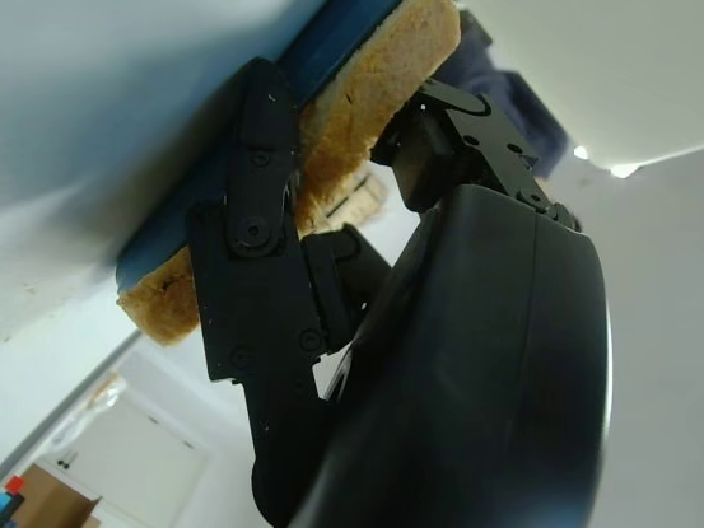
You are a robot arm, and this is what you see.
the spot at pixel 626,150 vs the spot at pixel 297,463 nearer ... the spot at pixel 297,463
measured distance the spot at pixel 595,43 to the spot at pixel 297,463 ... 9.5in
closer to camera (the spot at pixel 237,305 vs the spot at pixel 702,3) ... the spot at pixel 237,305
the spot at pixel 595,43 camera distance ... 8.0in
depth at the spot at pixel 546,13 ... 8.1in
